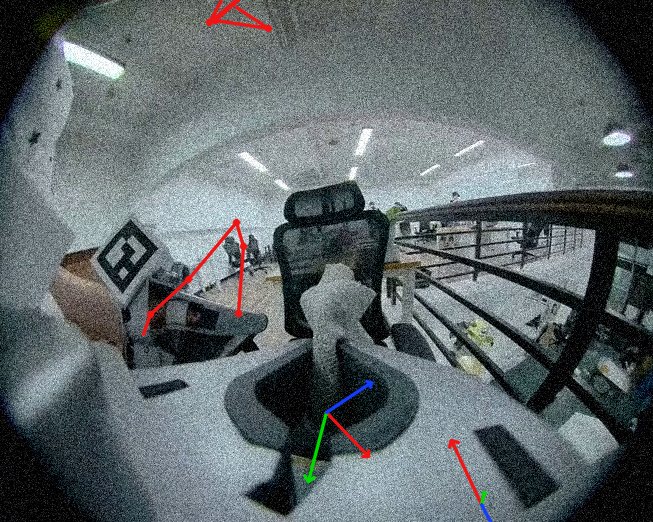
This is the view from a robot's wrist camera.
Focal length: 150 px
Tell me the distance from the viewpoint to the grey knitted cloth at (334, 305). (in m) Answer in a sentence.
The range from the camera to the grey knitted cloth at (334, 305) is 0.11 metres.
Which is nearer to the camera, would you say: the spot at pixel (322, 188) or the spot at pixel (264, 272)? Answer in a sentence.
Measured from the camera, the closer of the spot at pixel (322, 188) and the spot at pixel (264, 272) is the spot at pixel (322, 188).
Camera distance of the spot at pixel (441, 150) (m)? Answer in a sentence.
From the viewpoint of this photo, the spot at pixel (441, 150) is 3.22 metres away.
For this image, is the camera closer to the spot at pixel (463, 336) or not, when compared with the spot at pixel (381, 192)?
yes
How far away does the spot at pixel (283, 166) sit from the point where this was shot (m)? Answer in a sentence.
The estimated depth of the spot at pixel (283, 166) from the camera is 4.29 metres.
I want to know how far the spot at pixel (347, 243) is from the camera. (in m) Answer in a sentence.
The estimated depth of the spot at pixel (347, 243) from the camera is 0.62 metres.
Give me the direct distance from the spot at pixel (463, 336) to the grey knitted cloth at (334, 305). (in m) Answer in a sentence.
The Euclidean distance from the spot at pixel (463, 336) to the grey knitted cloth at (334, 305) measures 0.77 metres.
